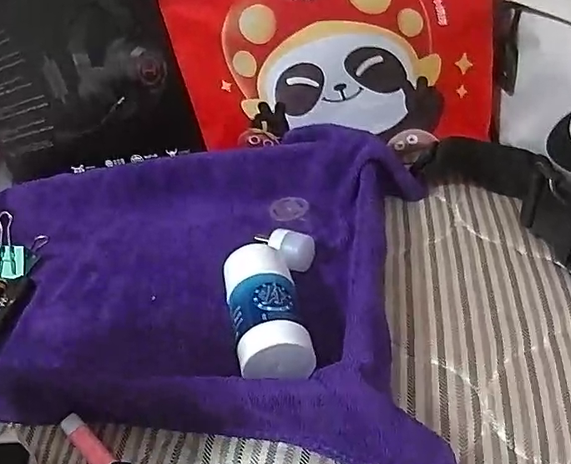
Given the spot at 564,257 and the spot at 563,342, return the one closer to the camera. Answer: spot at 563,342
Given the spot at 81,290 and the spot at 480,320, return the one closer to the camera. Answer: spot at 480,320
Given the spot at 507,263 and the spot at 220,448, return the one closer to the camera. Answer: spot at 220,448
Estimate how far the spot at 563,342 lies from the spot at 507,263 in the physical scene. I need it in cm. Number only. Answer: 6.7
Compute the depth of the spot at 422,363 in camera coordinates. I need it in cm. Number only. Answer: 24.9
